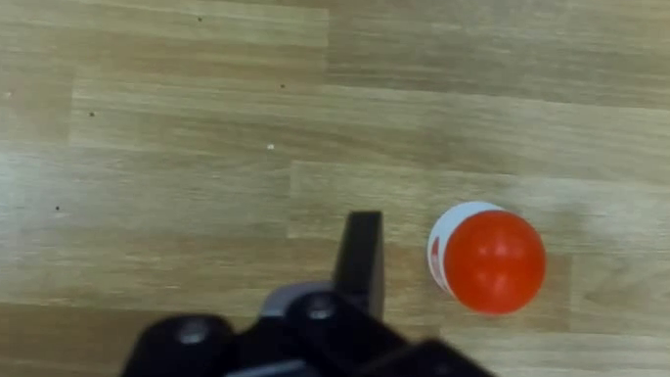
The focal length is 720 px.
Prompt: Distance from camera to the surface at x=293, y=117: does it exceed 10 centimeters?
Response: Yes.

Prompt: distance camera the surface at x=206, y=101
A rough figure will do. Answer in a sentence.
Response: The image puts the surface at x=206, y=101 at a depth of 26 centimeters.

Prompt: How distant is the surface at x=206, y=101 from the surface at x=293, y=117? A rough figure will do. Answer in a sentence.
Response: The Euclidean distance from the surface at x=293, y=117 to the surface at x=206, y=101 measures 3 centimeters.

Prompt: I'm trying to figure out if the surface at x=220, y=61 or the surface at x=451, y=273 is closer to the camera. Which? Answer in a sentence.
Response: Comparing the surface at x=220, y=61 and the surface at x=451, y=273, the smaller distance from the camera belongs to the surface at x=451, y=273.

